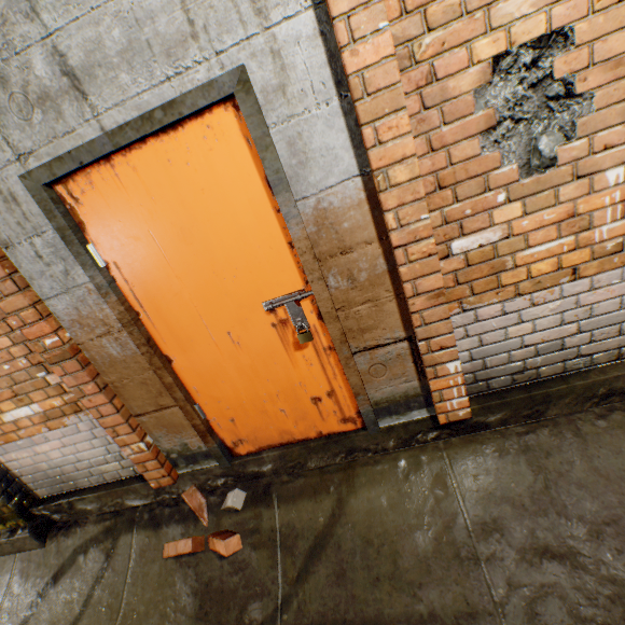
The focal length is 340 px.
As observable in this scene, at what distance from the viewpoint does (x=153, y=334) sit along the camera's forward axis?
215 centimetres

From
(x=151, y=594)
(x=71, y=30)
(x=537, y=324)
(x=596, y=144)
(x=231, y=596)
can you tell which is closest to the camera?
(x=71, y=30)

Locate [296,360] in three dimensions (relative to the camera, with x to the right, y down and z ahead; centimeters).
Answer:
(-10, 31, 220)

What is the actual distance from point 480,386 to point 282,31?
2.24 m

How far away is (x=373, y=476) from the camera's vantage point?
2.39m

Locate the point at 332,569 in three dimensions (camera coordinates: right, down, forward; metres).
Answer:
(0.12, 1.64, 2.16)

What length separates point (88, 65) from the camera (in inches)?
59.5

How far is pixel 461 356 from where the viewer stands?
222cm

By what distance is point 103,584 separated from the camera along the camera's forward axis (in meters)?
2.56

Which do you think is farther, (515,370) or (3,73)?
(515,370)

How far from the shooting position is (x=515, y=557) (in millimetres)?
1923

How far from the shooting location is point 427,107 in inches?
63.9

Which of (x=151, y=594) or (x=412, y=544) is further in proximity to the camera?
(x=151, y=594)

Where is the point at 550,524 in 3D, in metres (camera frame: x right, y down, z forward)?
(1.35, 1.20, 1.96)

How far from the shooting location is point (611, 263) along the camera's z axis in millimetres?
1925

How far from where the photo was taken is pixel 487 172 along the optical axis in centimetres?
174

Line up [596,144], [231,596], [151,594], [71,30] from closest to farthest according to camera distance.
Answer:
[71,30]
[596,144]
[231,596]
[151,594]

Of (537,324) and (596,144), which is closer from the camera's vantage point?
(596,144)

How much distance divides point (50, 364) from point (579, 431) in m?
3.35

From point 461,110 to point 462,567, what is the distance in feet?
7.94

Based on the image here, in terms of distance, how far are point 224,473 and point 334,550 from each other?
986 millimetres

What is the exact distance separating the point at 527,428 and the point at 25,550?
13.8 feet

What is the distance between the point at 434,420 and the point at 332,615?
4.32 feet
